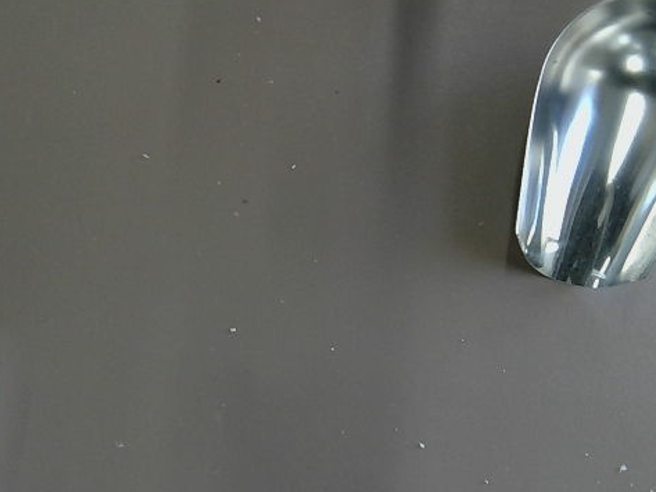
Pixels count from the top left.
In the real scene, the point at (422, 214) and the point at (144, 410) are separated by 18.5 cm, point to point.
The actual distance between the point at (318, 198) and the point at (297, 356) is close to 8.8 cm.
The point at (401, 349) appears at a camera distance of 34.4 cm.
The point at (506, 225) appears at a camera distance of 34.6 cm.
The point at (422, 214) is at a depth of 35.2 cm.
